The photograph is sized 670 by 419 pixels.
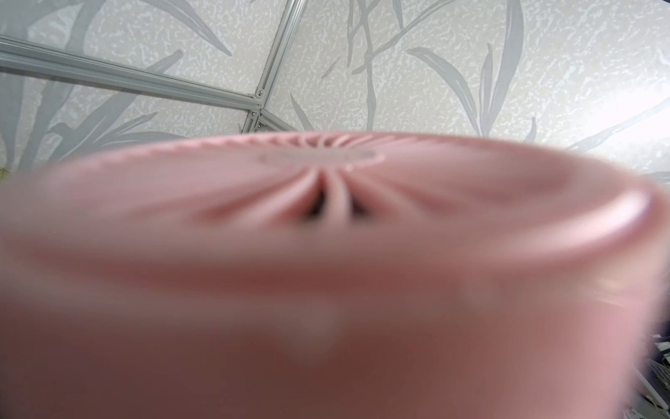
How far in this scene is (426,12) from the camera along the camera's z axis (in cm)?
65.6

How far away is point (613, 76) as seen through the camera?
0.554 meters

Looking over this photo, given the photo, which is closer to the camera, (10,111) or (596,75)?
(10,111)

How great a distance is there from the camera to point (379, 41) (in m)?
0.707

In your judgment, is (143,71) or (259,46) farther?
(259,46)

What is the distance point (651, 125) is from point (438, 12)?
49.1 cm

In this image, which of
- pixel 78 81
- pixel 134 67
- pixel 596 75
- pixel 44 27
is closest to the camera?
pixel 44 27

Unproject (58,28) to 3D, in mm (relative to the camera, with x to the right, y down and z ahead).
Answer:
(-406, -250, 407)

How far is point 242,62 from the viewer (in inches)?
28.65

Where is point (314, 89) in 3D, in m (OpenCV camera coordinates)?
(-0.057, -0.323, 0.794)

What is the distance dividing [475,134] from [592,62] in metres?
0.246

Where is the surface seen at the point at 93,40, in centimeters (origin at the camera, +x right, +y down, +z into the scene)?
(-39.1, -25.6, 44.8)

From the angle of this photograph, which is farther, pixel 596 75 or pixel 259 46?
pixel 259 46

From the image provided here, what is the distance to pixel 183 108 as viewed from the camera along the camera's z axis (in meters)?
0.657

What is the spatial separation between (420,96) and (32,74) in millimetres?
727

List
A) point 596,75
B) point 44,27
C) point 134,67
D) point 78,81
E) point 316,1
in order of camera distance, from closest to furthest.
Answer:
point 44,27 < point 78,81 < point 134,67 < point 596,75 < point 316,1

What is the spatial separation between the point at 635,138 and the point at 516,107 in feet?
0.744

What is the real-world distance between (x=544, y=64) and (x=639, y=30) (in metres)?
0.155

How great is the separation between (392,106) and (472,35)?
0.228 m

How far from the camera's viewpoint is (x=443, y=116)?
27.04 inches

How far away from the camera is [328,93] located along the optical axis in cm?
78.1

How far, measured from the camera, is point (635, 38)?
1.738ft

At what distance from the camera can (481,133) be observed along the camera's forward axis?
662mm
